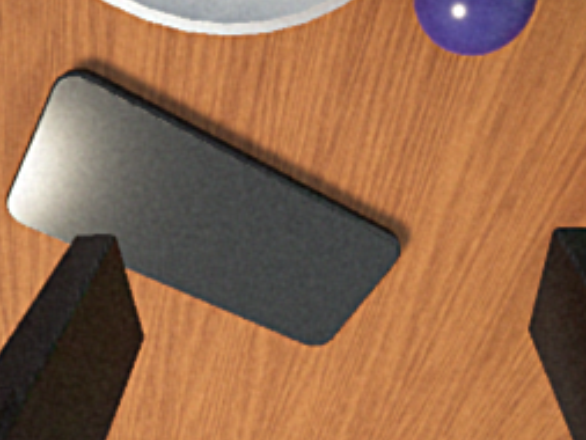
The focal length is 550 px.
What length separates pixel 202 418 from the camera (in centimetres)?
31.1

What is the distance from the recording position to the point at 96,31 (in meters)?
0.202

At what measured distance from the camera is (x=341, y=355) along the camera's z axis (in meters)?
0.284

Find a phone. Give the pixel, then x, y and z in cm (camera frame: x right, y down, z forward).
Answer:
(195, 211), at (-3.9, -0.4, 23.1)

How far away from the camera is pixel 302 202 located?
0.227 meters

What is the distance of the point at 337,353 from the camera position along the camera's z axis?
28.3 centimetres

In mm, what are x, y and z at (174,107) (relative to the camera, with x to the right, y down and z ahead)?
(-45, -44, 216)

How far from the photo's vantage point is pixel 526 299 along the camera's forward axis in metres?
0.261

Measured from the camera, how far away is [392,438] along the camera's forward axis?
31.8 cm

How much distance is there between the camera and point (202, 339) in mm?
280

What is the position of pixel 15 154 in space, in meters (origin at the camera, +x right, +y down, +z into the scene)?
(-0.109, -0.027, 0.229)
